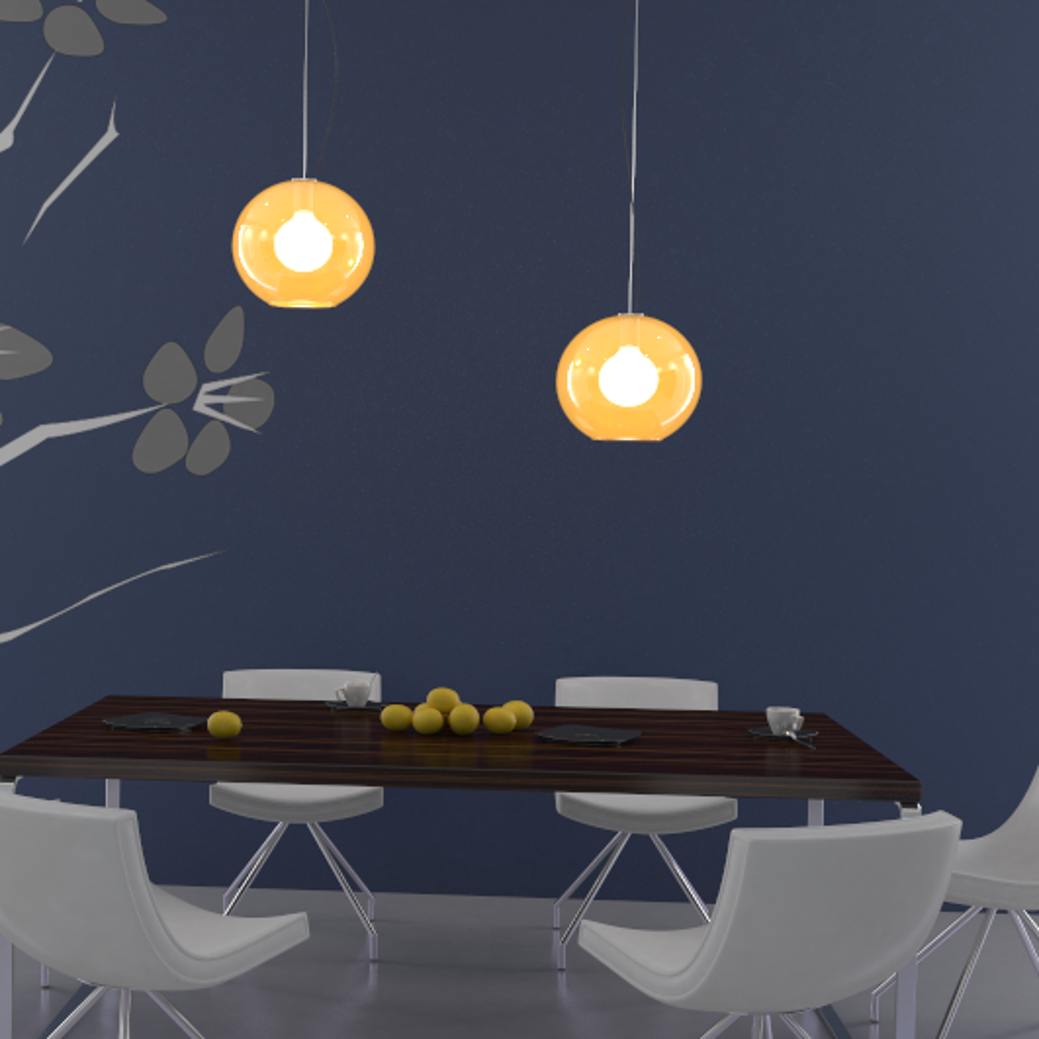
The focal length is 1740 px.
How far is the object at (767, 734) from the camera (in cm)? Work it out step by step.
Opposite edges: (749, 731), (815, 738)
True size ≈ 16.9 cm
Size in pixels = √((815 - 749)² + (738 - 731)²) = 66 px
Distance from the camera = focal length · true size / size in pixels = 1740 · 16.9 / 66 = 445.5 cm
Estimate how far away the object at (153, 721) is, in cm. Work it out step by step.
Opposite edges: (103, 722), (204, 721)
True size ≈ 25.7 cm
Size in pixels = √((204 - 103)² + (722 - 721)²) = 101 px
Distance from the camera = focal length · true size / size in pixels = 1740 · 25.7 / 101 = 442.8 cm
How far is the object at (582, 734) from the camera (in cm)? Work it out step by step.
Opposite edges: (538, 731), (634, 739)
True size ≈ 23.9 cm
Size in pixels = √((634 - 538)² + (739 - 731)²) = 96 px
Distance from the camera = focal length · true size / size in pixels = 1740 · 23.9 / 96 = 433.2 cm
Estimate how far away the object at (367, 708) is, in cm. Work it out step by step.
Opposite edges: (326, 705), (397, 705)
True size ≈ 19.7 cm
Size in pixels = 397 - 326 = 71 px
Distance from the camera = focal length · true size / size in pixels = 1740 · 19.7 / 71 = 482.8 cm
